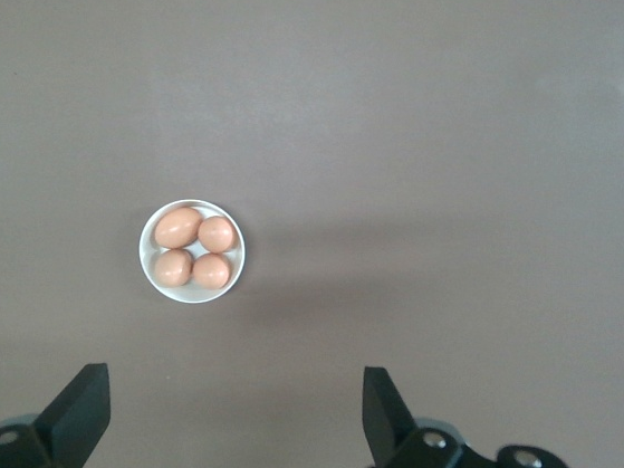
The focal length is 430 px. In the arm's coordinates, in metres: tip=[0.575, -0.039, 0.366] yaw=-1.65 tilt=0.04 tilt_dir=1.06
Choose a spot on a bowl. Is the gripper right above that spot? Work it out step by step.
Bowl: pixel (191, 293)
Spot straight below the gripper: (268, 238)
Error right in the picture ~ -0.089 m
Error up in the picture ~ -0.057 m
Picture right, in the arm's axes = (cos(yaw), sin(yaw)) = (cos(-1.65), sin(-1.65)) = (-0.079, -0.997)
Picture up, in the arm's axes = (-sin(yaw), cos(yaw)) = (0.997, -0.079)
Move = error right * picture right + error up * picture up = -0.089 * (-0.079, -0.997) + (-0.057) * (0.997, -0.079) = (-0.050, 0.093) m
Target = tip + move = (0.575, -0.039) + (-0.050, 0.093) = (0.525, 0.054) m
Distance to move = sqrt((-0.050)**2 + 0.093**2) = 0.106 m
Lined up (within 0.02 m)? 0.106 >= 0.02, so no
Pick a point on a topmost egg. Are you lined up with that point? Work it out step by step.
Topmost egg: pixel (175, 229)
Spot straight below the gripper: (268, 238)
Error right in the picture ~ -0.104 m
Error up in the picture ~ 0.017 m
Picture right, in the arm's axes = (cos(yaw), sin(yaw)) = (cos(-1.65), sin(-1.65)) = (-0.079, -0.997)
Picture up, in the arm's axes = (-sin(yaw), cos(yaw)) = (0.997, -0.079)
Move = error right * picture right + error up * picture up = -0.104 * (-0.079, -0.997) + 0.017 * (0.997, -0.079) = (0.025, 0.102) m
Target = tip + move = (0.575, -0.039) + (0.025, 0.102) = (0.600, 0.063) m
Distance to move = sqrt(0.025**2 + 0.102**2) = 0.105 m
Lined up (within 0.02 m)? 0.105 >= 0.02, so no
